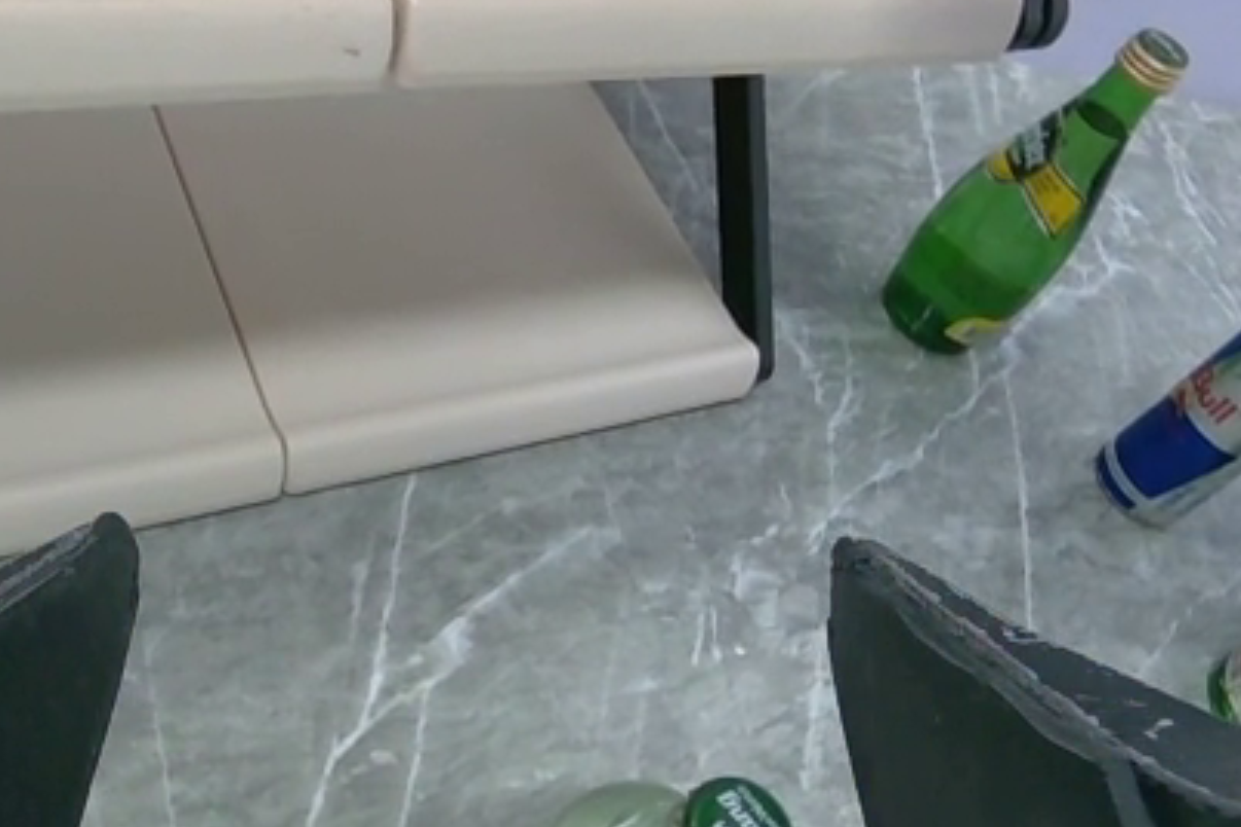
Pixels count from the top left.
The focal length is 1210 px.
Operator: Measuring horizontal pixel position from the image's left edge, is the green bottle @ (1014, 214) nearer to that edge than the green cap @ (733, 822)?
Robot: No.
Operator: If you read the image row by row starting at the top edge, which of the green cap @ (733, 822) or the green bottle @ (1014, 214) comes up first?
Robot: The green bottle.
Operator: Does the green bottle @ (1014, 214) fail to be nearer the camera than the green cap @ (733, 822)?
Robot: Yes.
Operator: If the two objects switched spots, which would shift left in the camera's view, the green cap @ (733, 822) or the green bottle @ (1014, 214)?
Robot: The green bottle.
Operator: If the green bottle @ (1014, 214) were tagged 'large' and the green cap @ (733, 822) tagged 'small', would the tags be wrong?
Robot: No.
